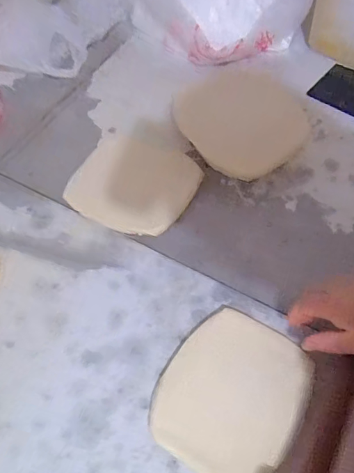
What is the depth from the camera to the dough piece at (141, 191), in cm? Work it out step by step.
Edge pixels: (84, 160), (185, 210)
Real size parallel to the image plane ~ 15.3 cm
Apparent size = sqrt((185 - 84)**2 + (210 - 160)**2) = 113 px
Focal length ~ 420 px
Depth = focal length * real size / apparent size = 420 * 15.3 / 113 = 56.9 cm
